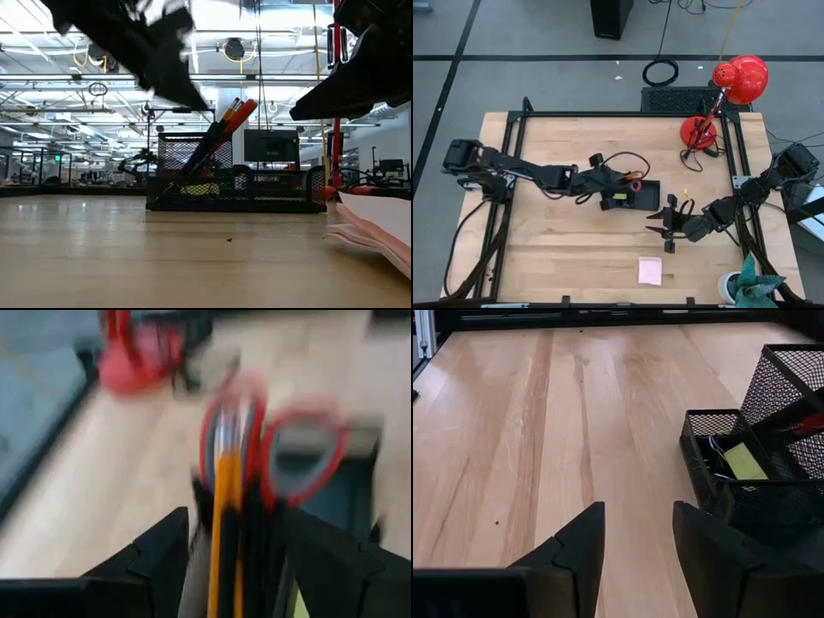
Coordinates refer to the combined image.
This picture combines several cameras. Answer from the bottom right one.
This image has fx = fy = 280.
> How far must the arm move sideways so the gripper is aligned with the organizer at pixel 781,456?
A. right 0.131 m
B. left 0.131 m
A
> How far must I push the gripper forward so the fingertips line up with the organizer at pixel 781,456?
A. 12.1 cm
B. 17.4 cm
A
